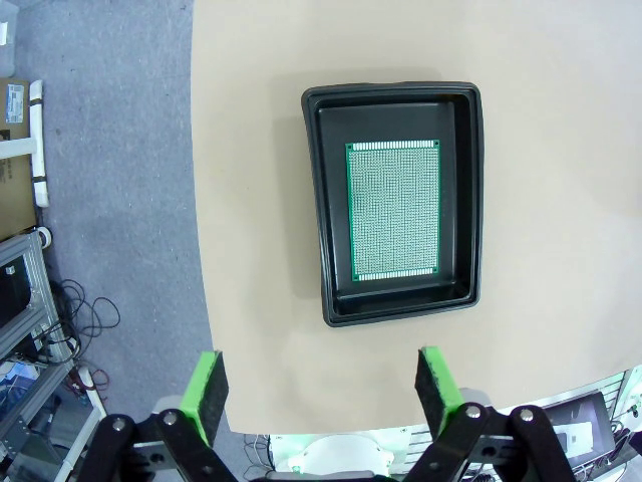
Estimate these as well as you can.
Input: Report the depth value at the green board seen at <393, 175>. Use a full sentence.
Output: The estimated depth of the green board seen at <393, 175> from the camera is 291 mm.
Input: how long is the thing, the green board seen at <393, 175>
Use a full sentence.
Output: Along its longest axis, the green board seen at <393, 175> measures 119 mm.
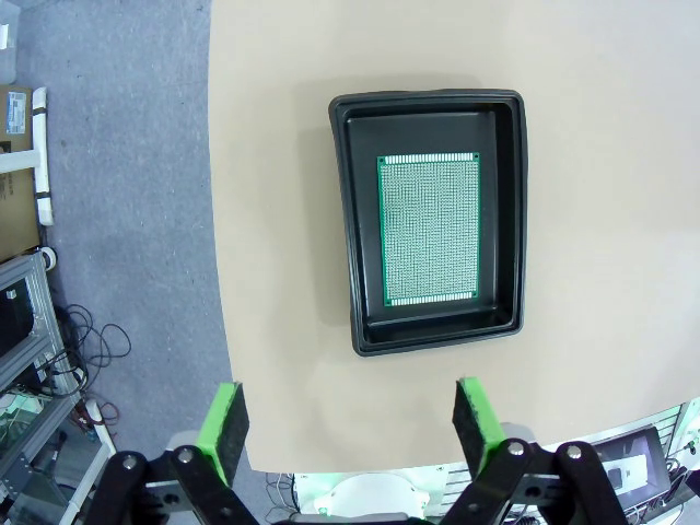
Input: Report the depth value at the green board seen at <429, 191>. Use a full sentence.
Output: The estimated depth of the green board seen at <429, 191> from the camera is 291 mm.
